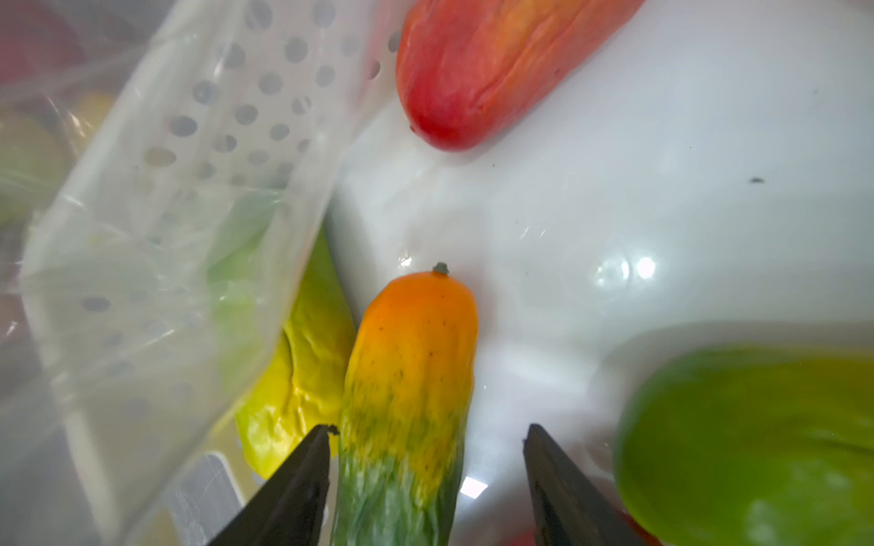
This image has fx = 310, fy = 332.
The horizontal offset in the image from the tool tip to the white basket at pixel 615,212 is 70 millimetres right.
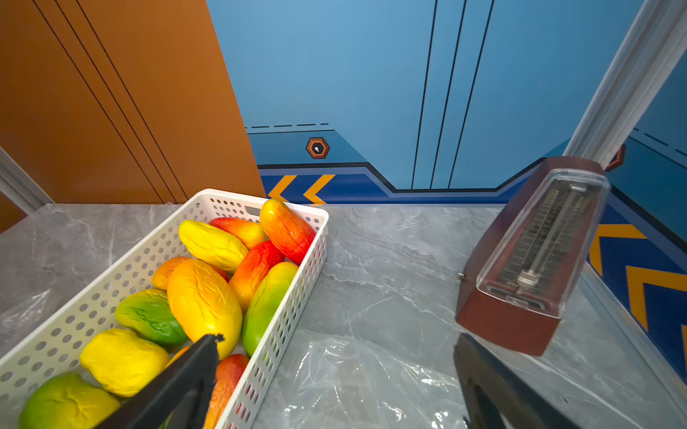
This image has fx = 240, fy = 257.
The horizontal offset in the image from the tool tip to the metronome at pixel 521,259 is 183 millimetres right.
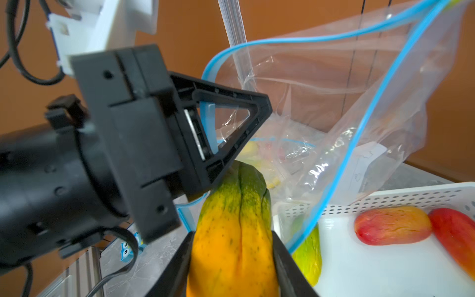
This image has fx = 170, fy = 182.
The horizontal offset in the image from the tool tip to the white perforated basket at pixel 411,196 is 325 millimetres right.
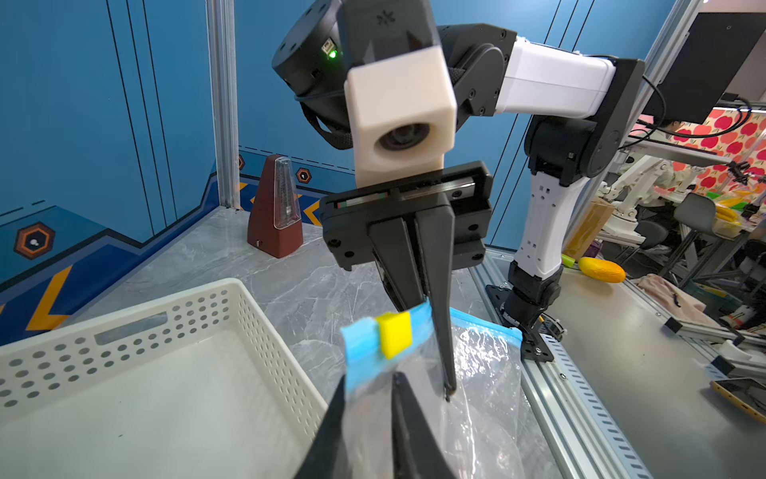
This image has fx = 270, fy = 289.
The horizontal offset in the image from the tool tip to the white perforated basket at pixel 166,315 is 277 millimetres left.
